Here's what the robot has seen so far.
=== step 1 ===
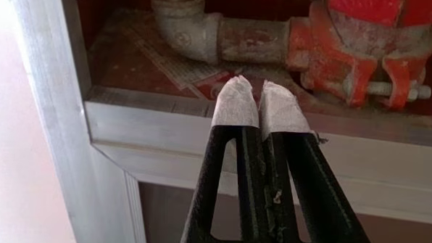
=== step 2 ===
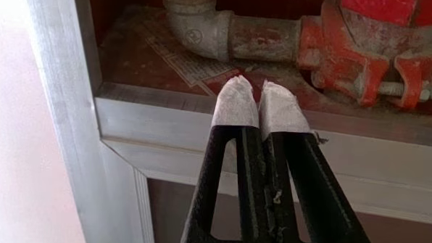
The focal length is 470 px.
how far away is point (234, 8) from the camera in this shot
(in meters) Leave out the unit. 0.458
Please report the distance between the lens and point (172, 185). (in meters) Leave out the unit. 0.388
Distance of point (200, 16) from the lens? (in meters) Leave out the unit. 0.361
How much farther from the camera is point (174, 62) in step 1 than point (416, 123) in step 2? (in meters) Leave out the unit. 0.069
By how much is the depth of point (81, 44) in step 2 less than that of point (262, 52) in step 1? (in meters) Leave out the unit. 0.054
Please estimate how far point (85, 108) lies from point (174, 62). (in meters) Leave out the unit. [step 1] 0.091
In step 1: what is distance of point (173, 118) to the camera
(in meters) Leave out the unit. 0.332
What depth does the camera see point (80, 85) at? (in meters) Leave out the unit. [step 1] 0.331
